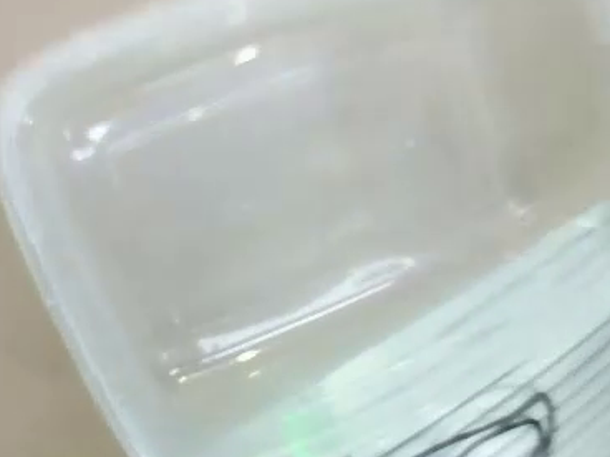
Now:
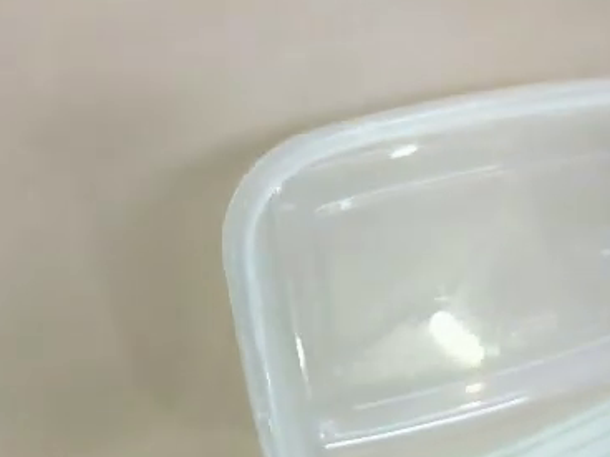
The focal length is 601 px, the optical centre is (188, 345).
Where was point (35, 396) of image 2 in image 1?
out of view
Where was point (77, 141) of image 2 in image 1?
out of view
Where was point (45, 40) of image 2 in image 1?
out of view
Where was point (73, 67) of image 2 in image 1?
out of view
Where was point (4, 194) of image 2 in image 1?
out of view
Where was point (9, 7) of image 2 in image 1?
out of view
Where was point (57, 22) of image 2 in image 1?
out of view
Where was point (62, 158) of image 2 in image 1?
out of view
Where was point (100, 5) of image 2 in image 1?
out of view
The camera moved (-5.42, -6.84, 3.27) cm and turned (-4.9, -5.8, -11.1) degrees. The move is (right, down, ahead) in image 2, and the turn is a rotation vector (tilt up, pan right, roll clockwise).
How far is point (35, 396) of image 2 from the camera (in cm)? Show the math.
In image 1: out of view, so can't triangulate
Estimated depth ≈ 28.7 cm
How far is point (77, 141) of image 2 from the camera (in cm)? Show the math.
In image 1: out of view, so can't triangulate
Estimated depth ≈ 25.3 cm
